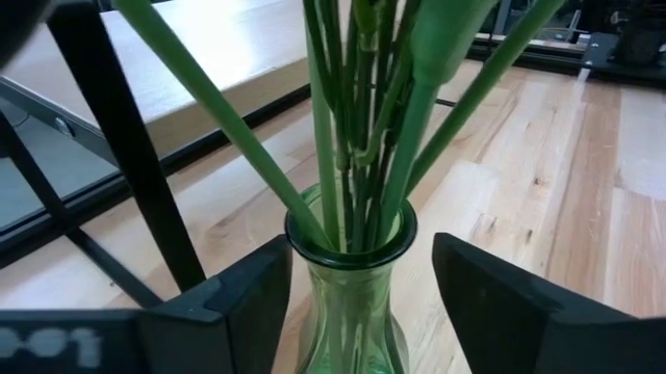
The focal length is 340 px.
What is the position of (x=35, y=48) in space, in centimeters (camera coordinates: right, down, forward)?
(-13.3, -6.3, 14.8)

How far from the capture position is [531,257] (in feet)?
0.781

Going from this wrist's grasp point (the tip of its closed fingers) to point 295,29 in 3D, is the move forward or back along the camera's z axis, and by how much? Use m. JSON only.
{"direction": "forward", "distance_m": 0.056}

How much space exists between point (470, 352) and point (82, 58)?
115 millimetres

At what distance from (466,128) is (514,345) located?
35.9 centimetres

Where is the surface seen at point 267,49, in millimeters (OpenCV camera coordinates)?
(-28, -59, 140)

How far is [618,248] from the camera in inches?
9.49

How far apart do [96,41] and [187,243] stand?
63 mm

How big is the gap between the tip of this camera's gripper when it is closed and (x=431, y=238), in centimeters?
15.9

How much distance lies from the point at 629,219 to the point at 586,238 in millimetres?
49

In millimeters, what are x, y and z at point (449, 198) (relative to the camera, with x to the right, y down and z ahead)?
(98, 8, 290)

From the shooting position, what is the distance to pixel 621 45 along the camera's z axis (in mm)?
477

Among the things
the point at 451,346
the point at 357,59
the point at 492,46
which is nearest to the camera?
the point at 357,59

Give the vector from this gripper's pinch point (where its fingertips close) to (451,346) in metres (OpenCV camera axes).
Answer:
(0.055, 0.069, 0.079)

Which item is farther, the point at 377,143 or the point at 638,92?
the point at 638,92

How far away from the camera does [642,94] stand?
0.454 metres

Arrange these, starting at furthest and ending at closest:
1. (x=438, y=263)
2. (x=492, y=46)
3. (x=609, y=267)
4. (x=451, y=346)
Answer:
(x=492, y=46) → (x=609, y=267) → (x=451, y=346) → (x=438, y=263)

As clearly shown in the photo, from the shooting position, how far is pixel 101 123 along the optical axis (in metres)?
0.083

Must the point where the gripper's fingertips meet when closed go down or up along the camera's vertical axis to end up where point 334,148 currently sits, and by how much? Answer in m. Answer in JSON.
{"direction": "up", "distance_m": 0.029}

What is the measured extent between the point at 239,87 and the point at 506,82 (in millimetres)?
492

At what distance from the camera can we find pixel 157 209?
0.324 feet

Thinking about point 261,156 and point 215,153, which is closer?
point 261,156

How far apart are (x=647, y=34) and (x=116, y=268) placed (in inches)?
26.37

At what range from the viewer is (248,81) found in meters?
0.120

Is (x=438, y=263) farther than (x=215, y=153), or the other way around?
(x=215, y=153)

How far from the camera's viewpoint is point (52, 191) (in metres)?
0.253

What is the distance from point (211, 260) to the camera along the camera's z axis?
0.242m
